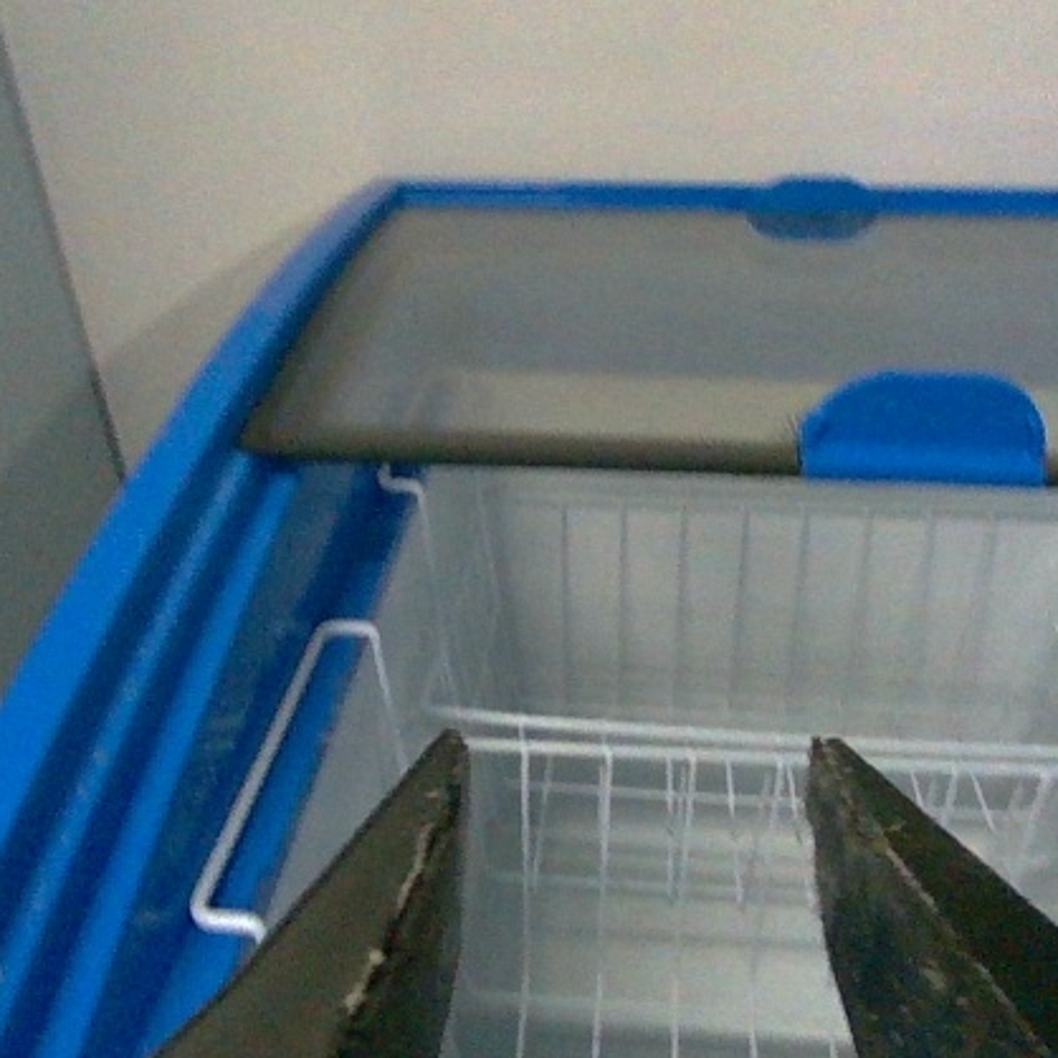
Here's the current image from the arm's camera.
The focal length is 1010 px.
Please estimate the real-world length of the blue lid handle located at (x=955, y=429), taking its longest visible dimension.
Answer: A ruler laid along the blue lid handle located at (x=955, y=429) would read about 0.077 meters.
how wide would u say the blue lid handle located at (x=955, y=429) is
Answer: The span of the blue lid handle located at (x=955, y=429) from edge to edge is 0.036 meters.
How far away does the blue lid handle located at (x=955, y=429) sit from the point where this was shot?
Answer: From the viewpoint of this photo, the blue lid handle located at (x=955, y=429) is 0.331 meters away.
